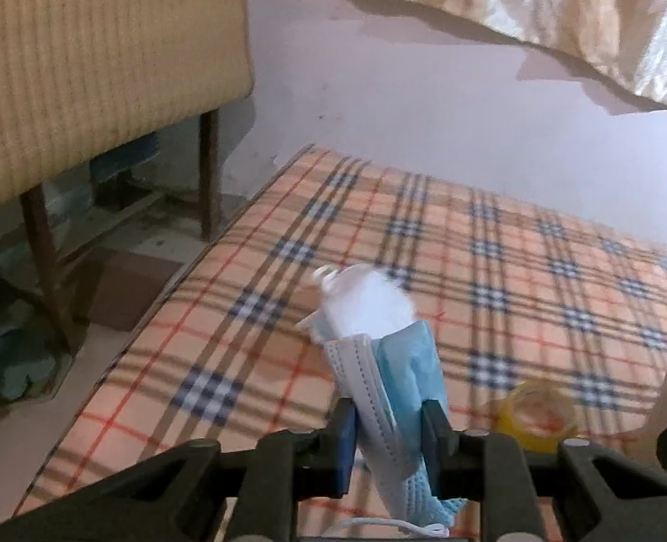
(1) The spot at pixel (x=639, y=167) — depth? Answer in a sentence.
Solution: Judging by eye, the spot at pixel (x=639, y=167) is 92.6 cm from the camera.
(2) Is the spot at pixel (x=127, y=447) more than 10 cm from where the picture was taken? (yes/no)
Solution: Yes.
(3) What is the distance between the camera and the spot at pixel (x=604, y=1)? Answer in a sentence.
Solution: Judging by eye, the spot at pixel (x=604, y=1) is 74.7 cm from the camera.
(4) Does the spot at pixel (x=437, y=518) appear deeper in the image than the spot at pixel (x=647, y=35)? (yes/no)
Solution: No.
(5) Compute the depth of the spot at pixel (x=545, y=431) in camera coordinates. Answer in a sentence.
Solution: Along the camera's viewing axis, the spot at pixel (x=545, y=431) is 29.0 cm out.
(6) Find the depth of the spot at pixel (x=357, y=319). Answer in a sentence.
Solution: The spot at pixel (x=357, y=319) sits 32.1 cm from the camera.
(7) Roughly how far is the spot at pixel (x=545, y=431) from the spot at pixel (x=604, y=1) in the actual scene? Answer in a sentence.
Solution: The Euclidean distance from the spot at pixel (x=545, y=431) to the spot at pixel (x=604, y=1) measures 95.9 cm.
